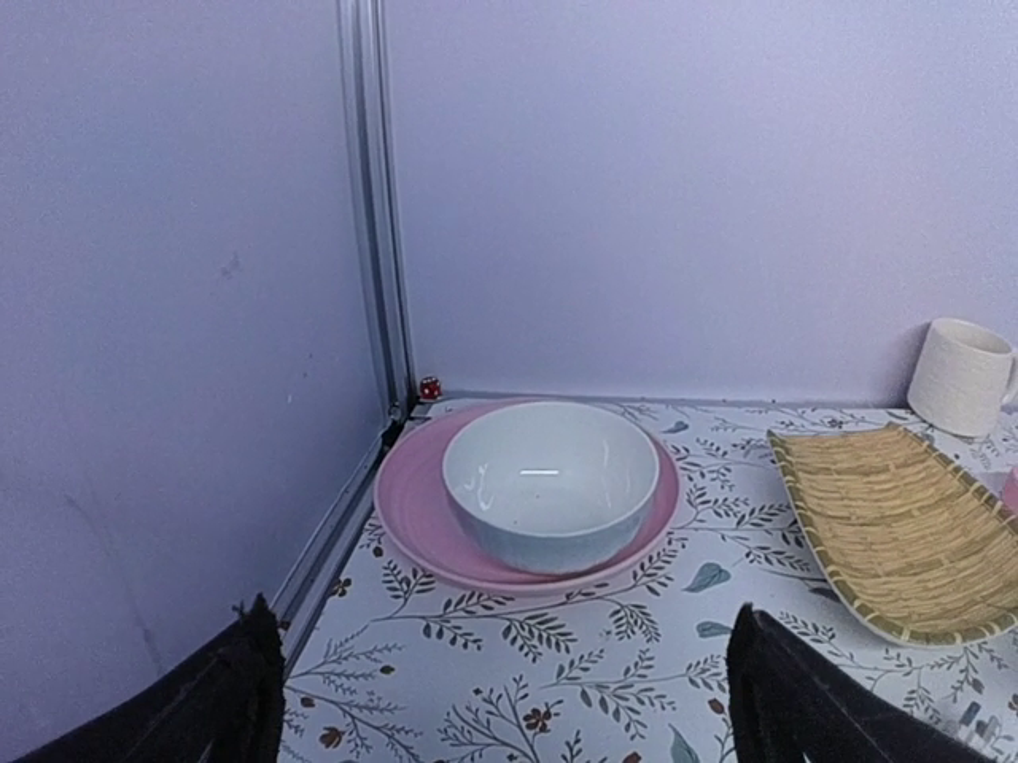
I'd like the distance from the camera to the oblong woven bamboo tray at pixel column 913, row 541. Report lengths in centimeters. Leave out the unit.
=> 27.4
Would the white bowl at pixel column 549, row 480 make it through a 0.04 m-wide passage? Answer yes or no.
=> no
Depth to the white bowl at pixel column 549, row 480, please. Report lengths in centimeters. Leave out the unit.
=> 32.4
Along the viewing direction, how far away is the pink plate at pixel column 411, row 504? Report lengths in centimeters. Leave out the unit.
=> 33.2
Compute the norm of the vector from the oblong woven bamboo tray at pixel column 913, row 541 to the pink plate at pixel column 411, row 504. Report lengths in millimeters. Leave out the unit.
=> 333
